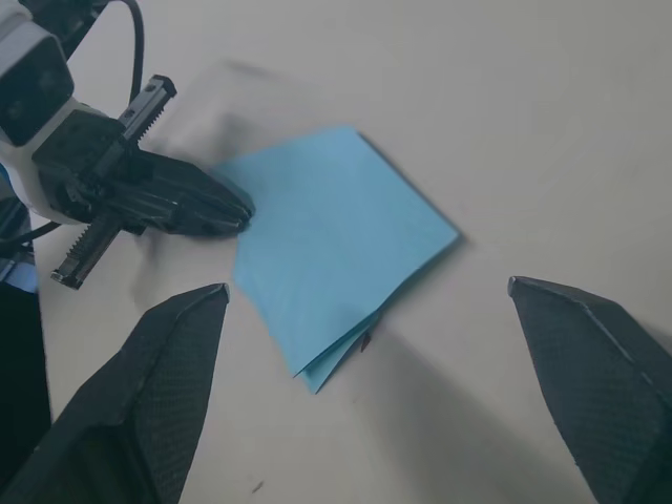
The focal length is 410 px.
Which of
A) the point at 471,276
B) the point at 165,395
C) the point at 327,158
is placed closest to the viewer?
the point at 165,395

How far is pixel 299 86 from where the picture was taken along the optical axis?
0.705 ft

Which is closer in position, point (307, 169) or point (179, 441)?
point (179, 441)

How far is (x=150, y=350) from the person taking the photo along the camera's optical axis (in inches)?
2.60

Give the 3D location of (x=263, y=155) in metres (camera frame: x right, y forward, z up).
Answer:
(-0.037, 0.209, 0.048)

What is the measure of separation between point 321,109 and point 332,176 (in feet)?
0.140

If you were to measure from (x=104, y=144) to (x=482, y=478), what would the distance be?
0.638ft

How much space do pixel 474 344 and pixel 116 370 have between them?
92mm

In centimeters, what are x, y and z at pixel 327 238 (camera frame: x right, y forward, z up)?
(-0.3, 16.2, 0.4)

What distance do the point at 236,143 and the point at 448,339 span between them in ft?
0.527

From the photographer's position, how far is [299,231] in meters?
0.173

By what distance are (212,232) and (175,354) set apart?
128 mm

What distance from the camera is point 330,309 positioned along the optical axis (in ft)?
0.487

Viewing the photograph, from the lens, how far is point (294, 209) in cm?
18.0

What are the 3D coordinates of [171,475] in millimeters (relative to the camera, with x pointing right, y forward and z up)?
(-27, 67, -37)

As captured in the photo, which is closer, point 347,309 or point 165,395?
point 165,395

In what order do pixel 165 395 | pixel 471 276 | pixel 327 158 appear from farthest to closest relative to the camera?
pixel 327 158 → pixel 471 276 → pixel 165 395

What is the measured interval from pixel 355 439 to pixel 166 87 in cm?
18.4

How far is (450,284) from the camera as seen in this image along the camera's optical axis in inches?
5.12

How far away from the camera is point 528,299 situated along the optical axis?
93 millimetres

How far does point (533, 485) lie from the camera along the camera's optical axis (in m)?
0.098

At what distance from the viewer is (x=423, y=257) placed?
13.7 cm

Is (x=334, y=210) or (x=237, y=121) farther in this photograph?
(x=237, y=121)
